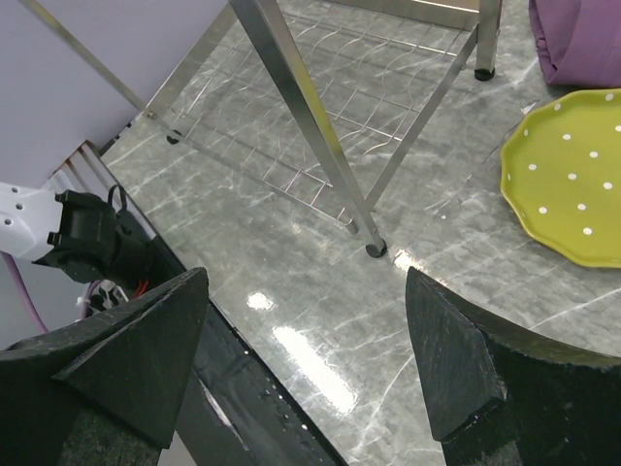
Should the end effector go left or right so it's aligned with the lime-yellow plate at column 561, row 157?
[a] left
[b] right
b
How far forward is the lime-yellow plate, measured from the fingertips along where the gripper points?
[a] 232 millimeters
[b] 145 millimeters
a
